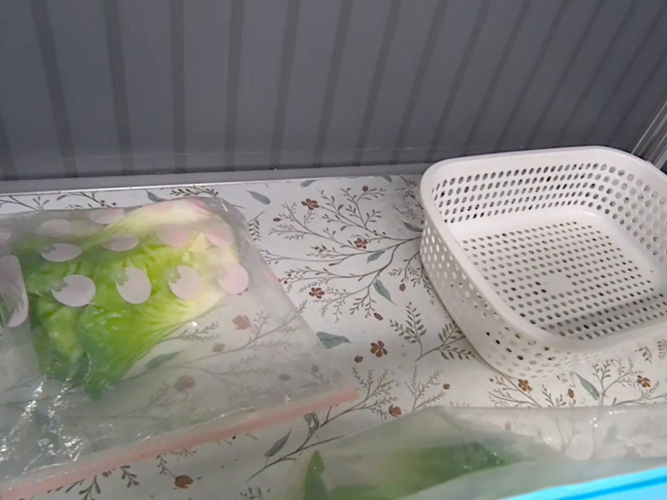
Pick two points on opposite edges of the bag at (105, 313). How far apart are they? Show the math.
True size ≈ 18.4 cm
Edges: (73, 210), (150, 457)
Apparent size = √((150 − 73)² + (457 − 210)²) = 259 px
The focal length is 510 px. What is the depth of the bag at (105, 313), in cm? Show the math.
Distance = focal length × true size ÷ apparent size = 510 × 18.4 ÷ 259 = 36.2 cm
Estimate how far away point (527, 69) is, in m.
0.68
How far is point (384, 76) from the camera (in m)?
0.61
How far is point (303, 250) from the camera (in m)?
0.53
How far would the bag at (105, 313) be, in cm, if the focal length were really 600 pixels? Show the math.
Distance = focal length × true size ÷ apparent size = 600 × 18.4 ÷ 259 = 42.6 cm
